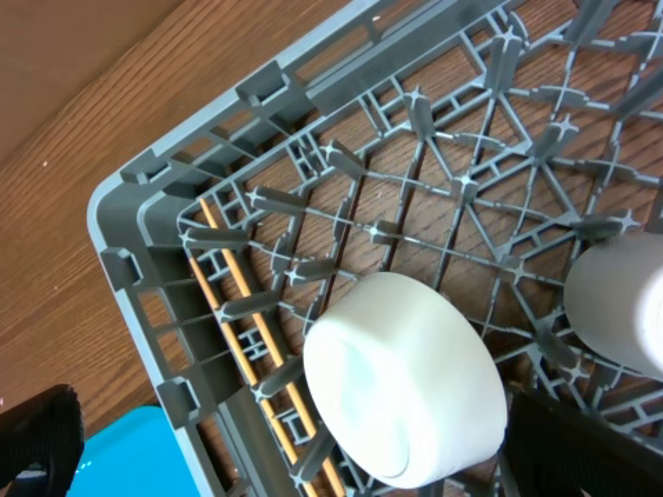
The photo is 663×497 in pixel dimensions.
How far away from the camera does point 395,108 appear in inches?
12.53

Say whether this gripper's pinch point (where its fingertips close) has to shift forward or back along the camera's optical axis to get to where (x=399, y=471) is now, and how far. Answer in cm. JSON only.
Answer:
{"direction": "forward", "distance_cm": 13.4}

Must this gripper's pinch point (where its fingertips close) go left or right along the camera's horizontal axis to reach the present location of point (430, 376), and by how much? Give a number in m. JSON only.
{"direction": "right", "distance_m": 0.053}

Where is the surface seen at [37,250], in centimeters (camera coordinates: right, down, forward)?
(-29.5, 0.2, 42.4)

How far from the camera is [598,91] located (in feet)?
0.951

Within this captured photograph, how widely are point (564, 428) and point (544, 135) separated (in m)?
0.224

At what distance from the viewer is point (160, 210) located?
1.087 ft

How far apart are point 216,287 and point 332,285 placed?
3.72 inches

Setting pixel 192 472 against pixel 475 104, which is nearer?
pixel 192 472

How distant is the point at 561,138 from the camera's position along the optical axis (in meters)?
0.260

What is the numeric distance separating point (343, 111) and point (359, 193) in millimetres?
61

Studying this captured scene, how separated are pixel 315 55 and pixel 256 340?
0.683ft

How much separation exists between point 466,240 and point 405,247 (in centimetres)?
4.1

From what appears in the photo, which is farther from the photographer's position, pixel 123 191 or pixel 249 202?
pixel 249 202

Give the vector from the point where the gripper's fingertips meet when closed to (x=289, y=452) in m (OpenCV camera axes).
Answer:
(-0.023, 0.118, 0.238)

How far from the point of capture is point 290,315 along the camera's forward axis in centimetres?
34.5

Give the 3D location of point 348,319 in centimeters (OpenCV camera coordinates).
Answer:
(0.8, 3.7, 23.2)

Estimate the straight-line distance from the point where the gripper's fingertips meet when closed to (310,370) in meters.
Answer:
0.171

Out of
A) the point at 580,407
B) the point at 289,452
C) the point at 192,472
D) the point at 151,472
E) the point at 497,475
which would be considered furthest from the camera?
the point at 151,472

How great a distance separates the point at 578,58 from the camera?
292 mm

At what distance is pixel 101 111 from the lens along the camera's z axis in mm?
402

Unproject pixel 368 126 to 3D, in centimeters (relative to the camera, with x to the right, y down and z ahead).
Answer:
(2.6, -8.8, 32.7)

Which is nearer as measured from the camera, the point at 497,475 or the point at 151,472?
the point at 497,475

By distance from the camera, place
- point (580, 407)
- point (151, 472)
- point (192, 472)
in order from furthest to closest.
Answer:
point (151, 472), point (580, 407), point (192, 472)

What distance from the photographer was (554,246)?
0.961 ft

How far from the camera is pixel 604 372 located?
0.280 m

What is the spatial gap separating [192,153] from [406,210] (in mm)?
155
